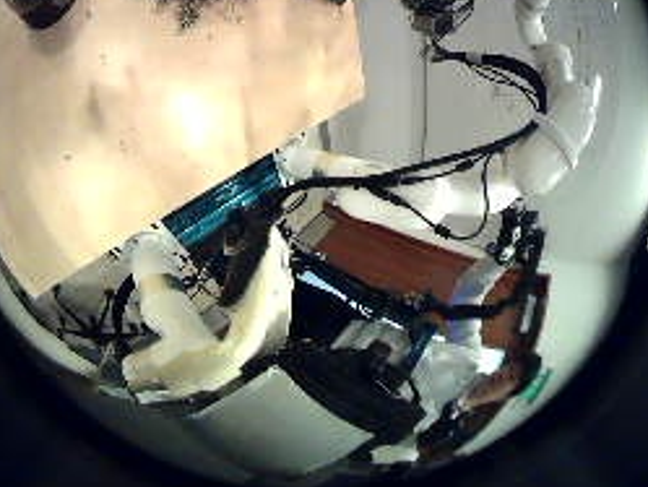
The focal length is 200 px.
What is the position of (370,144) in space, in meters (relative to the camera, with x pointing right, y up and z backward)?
(0.350, 0.666, -1.272)

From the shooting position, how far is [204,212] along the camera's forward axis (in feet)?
1.43

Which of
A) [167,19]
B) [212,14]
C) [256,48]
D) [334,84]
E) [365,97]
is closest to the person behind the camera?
[167,19]

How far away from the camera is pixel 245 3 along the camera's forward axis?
0.508ft

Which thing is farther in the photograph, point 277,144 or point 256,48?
point 277,144

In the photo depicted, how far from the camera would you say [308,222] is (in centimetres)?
198.3

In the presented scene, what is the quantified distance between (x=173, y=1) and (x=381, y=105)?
3.909 ft

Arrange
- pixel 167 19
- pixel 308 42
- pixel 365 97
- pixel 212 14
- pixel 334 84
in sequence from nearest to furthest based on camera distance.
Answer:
pixel 167 19 → pixel 212 14 → pixel 308 42 → pixel 334 84 → pixel 365 97

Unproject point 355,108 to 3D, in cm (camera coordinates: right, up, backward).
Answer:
(23.3, 87.0, -110.0)

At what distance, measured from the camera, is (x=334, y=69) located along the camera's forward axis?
1.362 feet

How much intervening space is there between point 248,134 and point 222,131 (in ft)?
0.20

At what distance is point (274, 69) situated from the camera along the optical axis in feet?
0.97

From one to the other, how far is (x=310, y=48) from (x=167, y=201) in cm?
50.1

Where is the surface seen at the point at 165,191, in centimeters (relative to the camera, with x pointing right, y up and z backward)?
(-28.9, 6.0, -29.8)

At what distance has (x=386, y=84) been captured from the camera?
0.85 meters

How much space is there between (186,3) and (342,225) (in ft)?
6.11

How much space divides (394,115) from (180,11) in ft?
3.92

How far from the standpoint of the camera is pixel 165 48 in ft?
0.46

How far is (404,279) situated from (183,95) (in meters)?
1.62

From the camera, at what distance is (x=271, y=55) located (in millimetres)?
271

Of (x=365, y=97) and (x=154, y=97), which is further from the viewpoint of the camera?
(x=365, y=97)

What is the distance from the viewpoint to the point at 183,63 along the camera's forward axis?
6.96 inches

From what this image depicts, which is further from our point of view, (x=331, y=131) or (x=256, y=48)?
(x=331, y=131)
